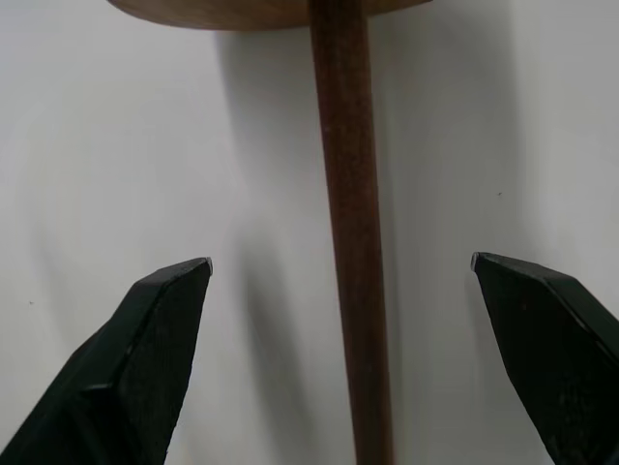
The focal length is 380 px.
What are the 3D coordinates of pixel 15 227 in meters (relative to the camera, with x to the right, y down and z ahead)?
(-0.105, -0.002, 0.134)

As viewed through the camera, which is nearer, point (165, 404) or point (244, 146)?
point (165, 404)

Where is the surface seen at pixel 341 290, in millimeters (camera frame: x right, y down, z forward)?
(7, 13, 87)

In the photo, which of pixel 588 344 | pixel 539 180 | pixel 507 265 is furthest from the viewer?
pixel 539 180

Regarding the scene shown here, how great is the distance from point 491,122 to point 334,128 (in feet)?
0.218

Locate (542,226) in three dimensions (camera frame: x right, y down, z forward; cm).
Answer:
(7.4, -0.2, 12.1)

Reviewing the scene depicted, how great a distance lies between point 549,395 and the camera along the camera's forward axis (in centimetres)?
7.1

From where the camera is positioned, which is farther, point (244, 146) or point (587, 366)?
point (244, 146)

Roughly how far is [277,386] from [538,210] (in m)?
0.106

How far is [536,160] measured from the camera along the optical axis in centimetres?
11.8

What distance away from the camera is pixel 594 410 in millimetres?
61

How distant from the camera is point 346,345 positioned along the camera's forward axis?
0.093 meters

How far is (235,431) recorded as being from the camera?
0.142m

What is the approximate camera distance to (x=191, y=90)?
120 millimetres

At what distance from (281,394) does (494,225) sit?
0.308 ft

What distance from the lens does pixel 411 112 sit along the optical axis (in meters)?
0.115

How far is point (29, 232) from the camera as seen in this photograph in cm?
13.4

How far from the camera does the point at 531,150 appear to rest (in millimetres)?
118

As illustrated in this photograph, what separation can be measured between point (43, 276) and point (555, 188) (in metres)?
0.178

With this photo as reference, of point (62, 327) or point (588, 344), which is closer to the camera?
point (588, 344)

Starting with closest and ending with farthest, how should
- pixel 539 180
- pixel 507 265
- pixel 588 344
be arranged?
1. pixel 588 344
2. pixel 507 265
3. pixel 539 180

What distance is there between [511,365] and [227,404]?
99 millimetres

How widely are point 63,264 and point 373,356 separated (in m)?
0.115
